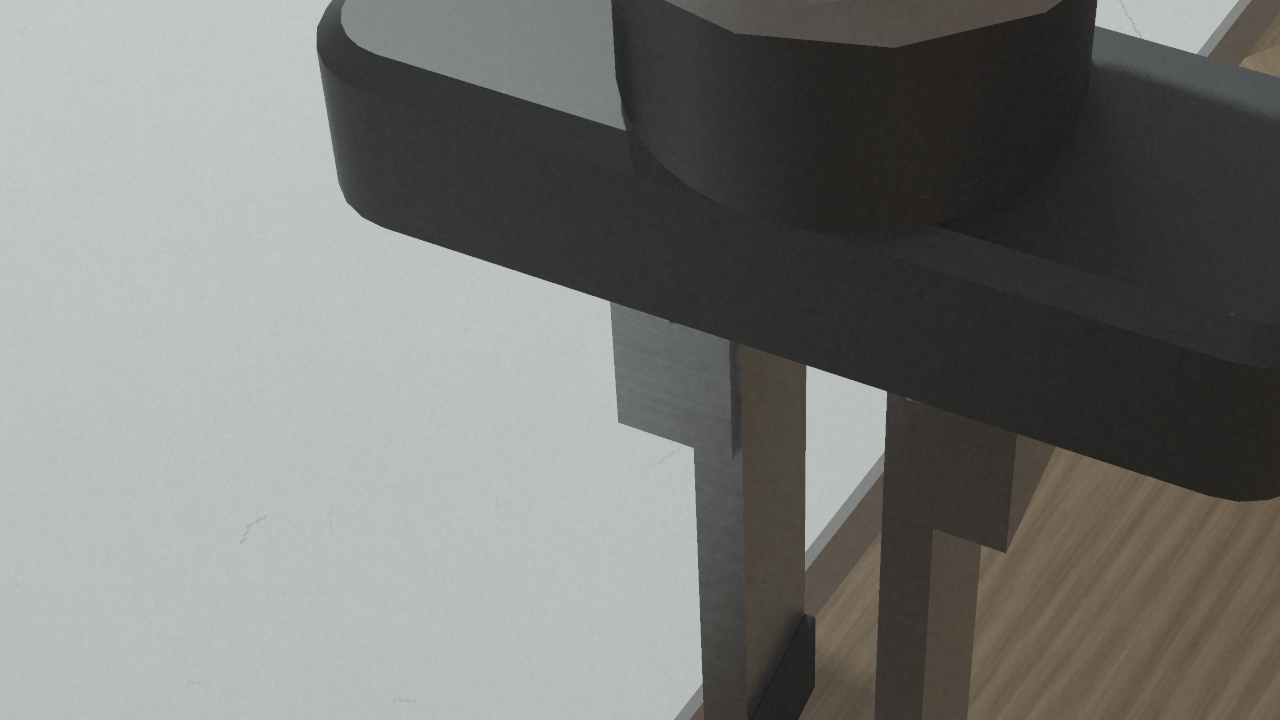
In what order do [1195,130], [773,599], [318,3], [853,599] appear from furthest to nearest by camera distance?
[853,599] > [318,3] > [773,599] > [1195,130]

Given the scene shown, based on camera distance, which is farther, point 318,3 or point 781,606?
point 318,3

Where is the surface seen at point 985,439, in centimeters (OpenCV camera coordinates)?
(4.5, 1.0, 40.5)

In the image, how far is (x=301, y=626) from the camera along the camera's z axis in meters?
0.631

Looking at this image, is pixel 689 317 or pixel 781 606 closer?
pixel 689 317

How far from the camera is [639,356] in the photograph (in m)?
0.424

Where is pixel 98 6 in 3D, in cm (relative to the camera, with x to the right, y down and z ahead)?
(-13.0, -8.5, 74.8)

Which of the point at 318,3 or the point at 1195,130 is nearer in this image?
the point at 1195,130

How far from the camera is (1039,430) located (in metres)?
0.382

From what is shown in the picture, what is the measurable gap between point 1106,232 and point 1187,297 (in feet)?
0.044

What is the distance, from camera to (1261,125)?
0.376 m

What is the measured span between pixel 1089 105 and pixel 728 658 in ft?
0.424

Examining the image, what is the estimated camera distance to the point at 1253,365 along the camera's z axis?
0.357m

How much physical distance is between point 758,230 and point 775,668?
0.436 feet

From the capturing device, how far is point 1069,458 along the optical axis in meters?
1.741

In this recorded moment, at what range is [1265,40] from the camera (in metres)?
1.976

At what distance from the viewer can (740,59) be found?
13.63 inches

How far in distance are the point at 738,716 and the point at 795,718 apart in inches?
0.96

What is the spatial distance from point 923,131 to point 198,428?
0.340 meters

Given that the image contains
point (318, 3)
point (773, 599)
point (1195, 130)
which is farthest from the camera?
point (318, 3)

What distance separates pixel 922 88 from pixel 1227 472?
0.212 feet

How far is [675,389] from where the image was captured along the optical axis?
42.6 centimetres

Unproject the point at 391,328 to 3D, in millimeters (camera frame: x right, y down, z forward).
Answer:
(-55, -7, 685)
